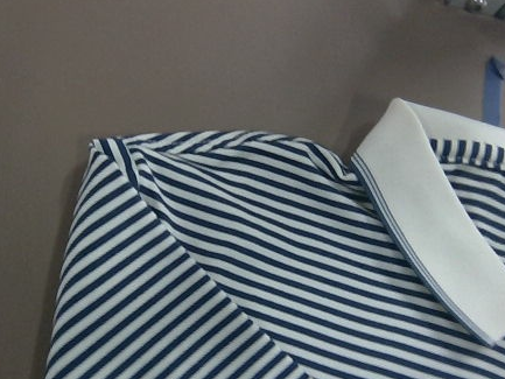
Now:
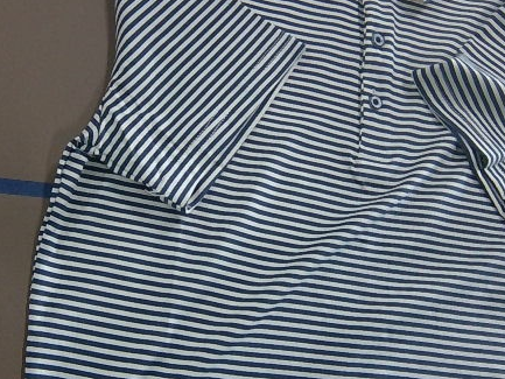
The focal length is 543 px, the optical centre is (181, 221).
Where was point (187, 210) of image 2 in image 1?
out of view
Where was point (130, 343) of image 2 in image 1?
out of view
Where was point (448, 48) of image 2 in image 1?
out of view
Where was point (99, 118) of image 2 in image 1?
out of view
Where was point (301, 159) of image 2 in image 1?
out of view
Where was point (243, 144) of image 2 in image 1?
out of view
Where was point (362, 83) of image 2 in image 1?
out of view
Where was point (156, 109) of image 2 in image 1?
out of view
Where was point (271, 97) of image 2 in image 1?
out of view
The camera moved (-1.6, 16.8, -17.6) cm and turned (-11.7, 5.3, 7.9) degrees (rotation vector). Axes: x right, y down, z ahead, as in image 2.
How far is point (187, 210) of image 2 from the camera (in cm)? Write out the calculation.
In image 1: out of view, so can't triangulate
Estimated depth ≈ 35.5 cm
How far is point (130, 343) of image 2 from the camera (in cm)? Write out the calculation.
In image 1: out of view, so can't triangulate
Estimated depth ≈ 33.9 cm
